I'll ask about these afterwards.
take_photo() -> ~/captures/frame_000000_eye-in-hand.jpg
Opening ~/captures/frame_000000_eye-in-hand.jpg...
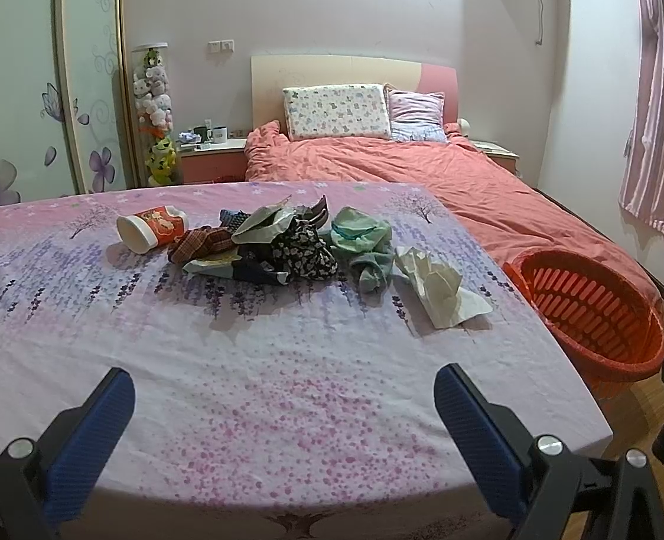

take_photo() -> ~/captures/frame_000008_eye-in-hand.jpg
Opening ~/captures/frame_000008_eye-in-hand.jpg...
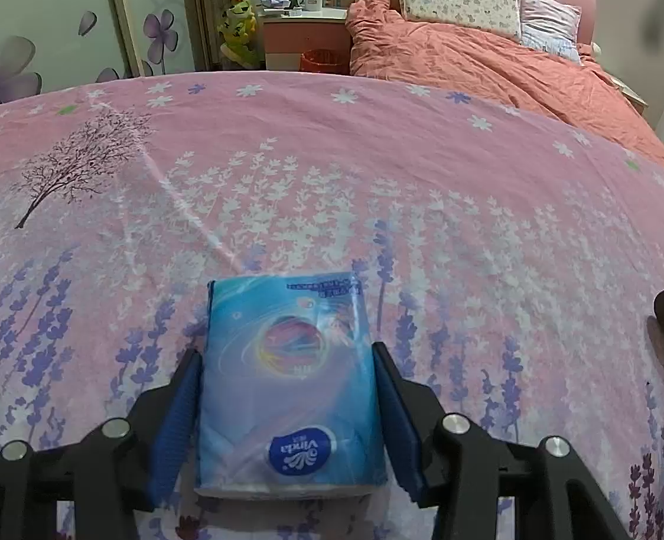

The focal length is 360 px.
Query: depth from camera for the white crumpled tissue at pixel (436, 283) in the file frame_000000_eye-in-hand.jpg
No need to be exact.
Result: about 14 in
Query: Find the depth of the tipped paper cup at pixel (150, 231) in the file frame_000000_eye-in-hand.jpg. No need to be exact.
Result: about 17 in
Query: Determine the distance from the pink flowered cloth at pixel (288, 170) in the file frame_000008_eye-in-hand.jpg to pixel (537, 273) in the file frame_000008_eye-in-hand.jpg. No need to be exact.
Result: about 6 in
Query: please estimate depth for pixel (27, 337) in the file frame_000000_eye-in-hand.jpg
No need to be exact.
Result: about 11 in
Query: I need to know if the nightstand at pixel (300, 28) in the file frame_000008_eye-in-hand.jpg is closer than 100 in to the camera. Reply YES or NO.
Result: YES
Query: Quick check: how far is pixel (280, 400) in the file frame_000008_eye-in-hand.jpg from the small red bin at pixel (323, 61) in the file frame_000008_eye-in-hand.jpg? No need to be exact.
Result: about 74 in
